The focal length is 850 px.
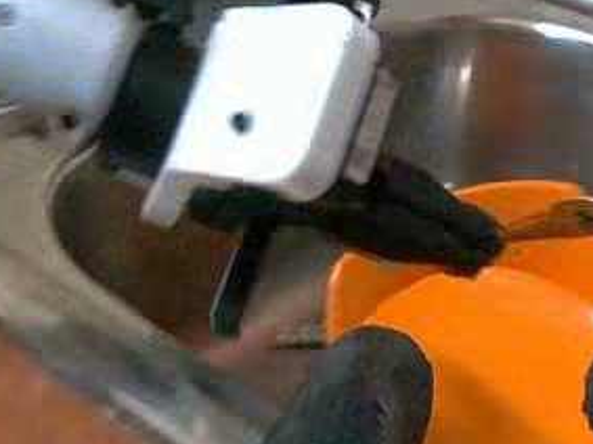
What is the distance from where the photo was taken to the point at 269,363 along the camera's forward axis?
0.497m

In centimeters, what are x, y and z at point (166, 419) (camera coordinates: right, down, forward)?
(-3.6, 5.7, 24.6)

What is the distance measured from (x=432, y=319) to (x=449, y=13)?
8.50 inches

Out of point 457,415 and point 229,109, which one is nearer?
point 229,109

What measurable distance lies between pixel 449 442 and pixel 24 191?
224mm

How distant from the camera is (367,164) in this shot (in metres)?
0.220

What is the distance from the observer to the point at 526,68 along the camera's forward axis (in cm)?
54.7

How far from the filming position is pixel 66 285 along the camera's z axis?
30.0cm

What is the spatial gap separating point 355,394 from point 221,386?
0.587 ft

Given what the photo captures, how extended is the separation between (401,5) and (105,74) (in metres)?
0.346

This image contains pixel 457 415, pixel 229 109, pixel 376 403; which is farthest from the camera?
pixel 457 415

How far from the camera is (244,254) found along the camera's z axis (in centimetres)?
28.3

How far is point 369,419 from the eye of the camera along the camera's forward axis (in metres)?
0.080

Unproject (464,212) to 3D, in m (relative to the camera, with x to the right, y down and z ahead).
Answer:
(0.057, -0.003, 0.283)

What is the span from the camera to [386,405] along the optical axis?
0.084 meters

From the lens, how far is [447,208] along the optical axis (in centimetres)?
27.9

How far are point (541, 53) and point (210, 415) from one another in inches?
15.21

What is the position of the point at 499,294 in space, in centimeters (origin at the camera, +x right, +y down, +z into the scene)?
(11.4, 4.1, 46.3)

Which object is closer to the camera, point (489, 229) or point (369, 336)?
point (369, 336)

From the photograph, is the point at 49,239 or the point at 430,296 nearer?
the point at 49,239

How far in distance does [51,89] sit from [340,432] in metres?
0.197

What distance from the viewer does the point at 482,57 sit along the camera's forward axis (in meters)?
0.551

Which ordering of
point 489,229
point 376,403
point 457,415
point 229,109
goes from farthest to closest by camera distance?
point 457,415 > point 489,229 > point 229,109 > point 376,403
